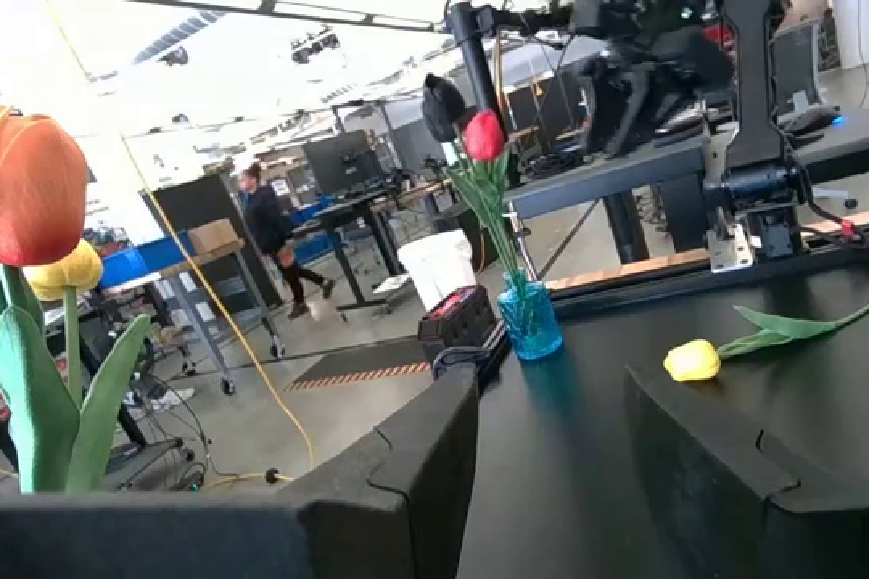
The yellow tulip near (691,361) is positioned to the gripper's right.
Moving straight along its axis, the tool tip reaches the level of the thin light-green stem near (73,353) after 112 millimeters.
The along-axis distance from the fingertips to the yellow tulip near (691,361) works out to 333 millimeters.
To line the gripper up with the thin light-green stem near (73,353), it needs to move 205 millimeters left.
